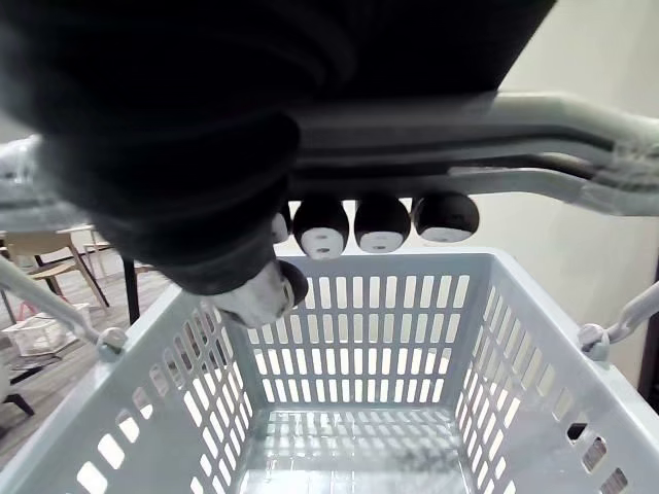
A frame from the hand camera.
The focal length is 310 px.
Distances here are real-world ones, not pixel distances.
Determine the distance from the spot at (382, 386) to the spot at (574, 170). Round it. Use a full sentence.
In the real scene, the spot at (382, 386) and the spot at (574, 170) are separated by 31 centimetres, point to point.
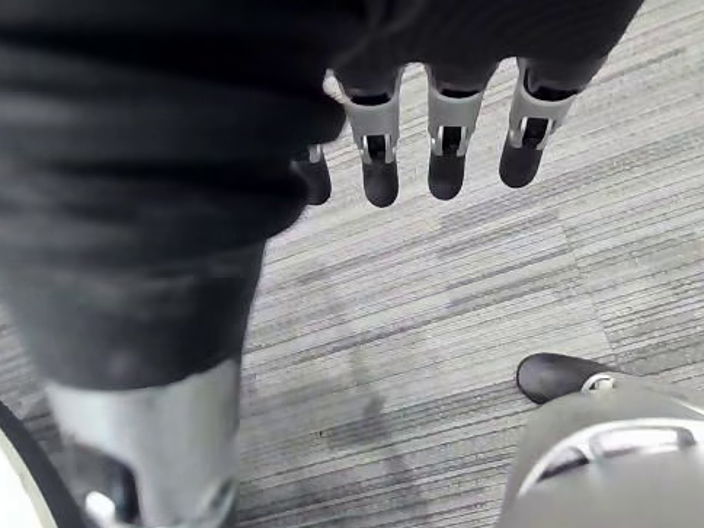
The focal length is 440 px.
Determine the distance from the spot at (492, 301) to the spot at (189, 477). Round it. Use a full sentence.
In the real scene, the spot at (492, 301) and the spot at (189, 477) are separated by 57 centimetres, point to point.
